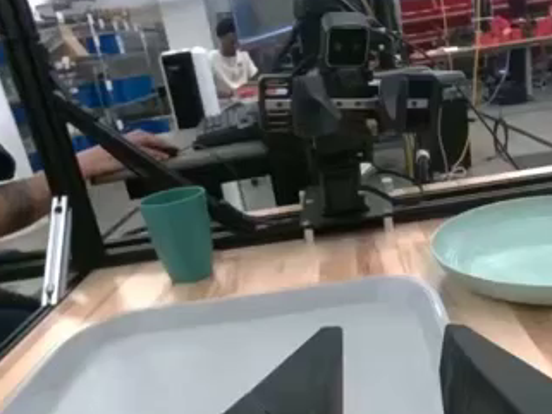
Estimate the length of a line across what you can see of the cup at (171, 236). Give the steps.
Real span ≈ 7.4 cm
Edges: (151, 240), (210, 230)
Apparent span = sqrt((210 - 151)^2 + (240 - 230)^2) = 60 px
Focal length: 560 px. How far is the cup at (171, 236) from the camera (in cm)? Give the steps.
Depth = focal length * real span / apparent span = 560 * 7.4 / 60 = 69.1 cm
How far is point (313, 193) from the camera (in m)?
0.903
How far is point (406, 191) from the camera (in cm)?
88.5
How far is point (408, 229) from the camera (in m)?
0.775
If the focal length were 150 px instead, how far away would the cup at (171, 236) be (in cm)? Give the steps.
Depth = focal length * real span / apparent span = 150 * 7.4 / 60 = 18.5 cm
